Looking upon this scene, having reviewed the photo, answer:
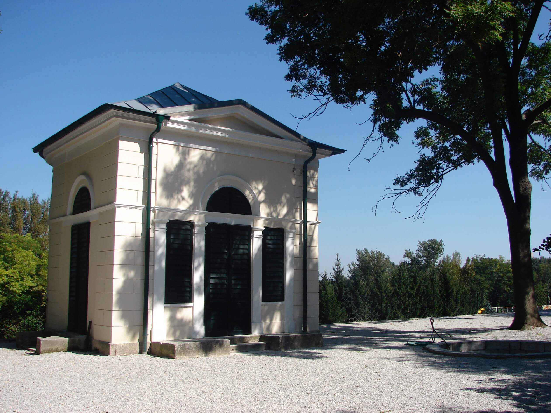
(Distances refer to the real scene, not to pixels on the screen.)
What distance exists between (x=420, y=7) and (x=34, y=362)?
11222 mm

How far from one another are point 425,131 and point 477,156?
92.6 inches

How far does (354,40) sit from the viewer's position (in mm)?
11102

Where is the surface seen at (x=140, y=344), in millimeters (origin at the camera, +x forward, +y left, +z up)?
(9617, 2777, -2839)

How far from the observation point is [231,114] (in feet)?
37.1

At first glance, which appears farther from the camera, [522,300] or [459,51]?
[522,300]

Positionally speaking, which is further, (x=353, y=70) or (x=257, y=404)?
(x=353, y=70)

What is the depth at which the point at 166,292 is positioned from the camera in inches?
396

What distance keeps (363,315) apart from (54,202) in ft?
40.6

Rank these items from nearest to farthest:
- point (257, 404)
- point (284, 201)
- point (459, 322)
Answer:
point (257, 404), point (284, 201), point (459, 322)

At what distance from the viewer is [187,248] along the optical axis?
10.4 m

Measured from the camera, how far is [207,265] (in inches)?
421

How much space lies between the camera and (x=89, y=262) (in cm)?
1064

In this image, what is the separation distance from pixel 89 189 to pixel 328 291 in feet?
33.0

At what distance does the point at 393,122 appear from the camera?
1420cm

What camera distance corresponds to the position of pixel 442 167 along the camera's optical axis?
56.4 ft

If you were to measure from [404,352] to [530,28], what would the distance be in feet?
32.6

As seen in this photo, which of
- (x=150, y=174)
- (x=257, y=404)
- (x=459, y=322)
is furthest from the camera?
(x=459, y=322)

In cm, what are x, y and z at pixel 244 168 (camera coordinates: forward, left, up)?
(1148, 75, 94)

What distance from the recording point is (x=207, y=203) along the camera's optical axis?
428 inches

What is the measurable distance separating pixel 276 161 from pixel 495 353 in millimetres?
6735

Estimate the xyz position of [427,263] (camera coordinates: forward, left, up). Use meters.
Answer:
(56.94, -18.46, -6.91)

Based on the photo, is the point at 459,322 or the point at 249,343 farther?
the point at 459,322
